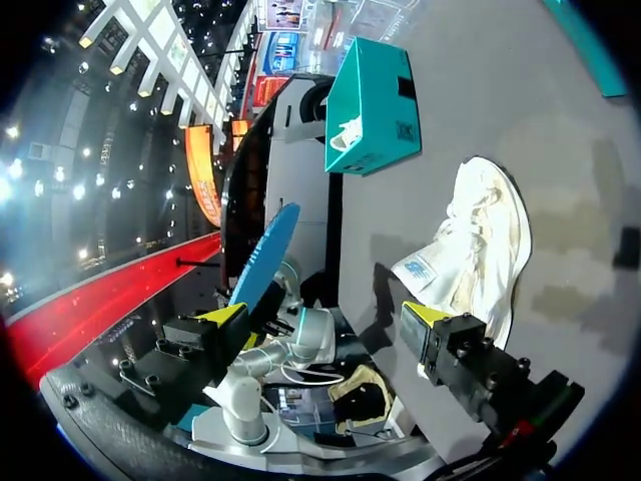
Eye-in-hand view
What distance separates the point at 228,124 from the camera?
A: 3.2 metres
B: 5.8 metres
C: 10.4 metres
Answer: B: 5.8 metres
Tell me the distance between the camera and the point at 327,133.
A: 1.0 metres
B: 0.7 metres
C: 2.1 metres
D: 1.5 metres
Answer: B: 0.7 metres
Which is nearer to the camera, would you say: the point at 414,360 or the point at 271,145?
A: the point at 271,145
B: the point at 414,360
Answer: B: the point at 414,360
Estimate the camera's range to the point at 212,243.
A: 10.2 metres
B: 6.1 metres
Answer: B: 6.1 metres
What's the difference between how far the point at 264,78 is and how far the point at 228,180 is from the camera?
A: 6.5 metres
B: 13.5 metres
C: 3.1 metres
D: 1.5 metres
Answer: C: 3.1 metres
Estimate the true distance between the point at 414,360 and the point at 228,124.
A: 3.8 metres
B: 7.4 metres
Answer: B: 7.4 metres
